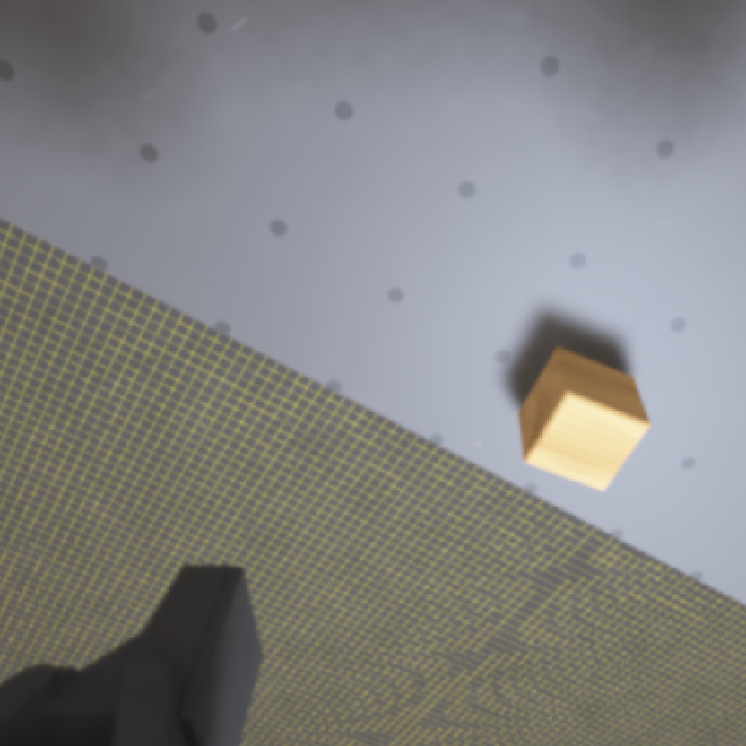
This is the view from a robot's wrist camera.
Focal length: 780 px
how far do the fingers have to go forward to get to the block
Answer in m. Answer in a sentence.
It's 0.082 m.
How far apart sideways are the gripper tips and the block, and in what direction, in m? Answer in a sentence.
It's 0.019 m to the right.
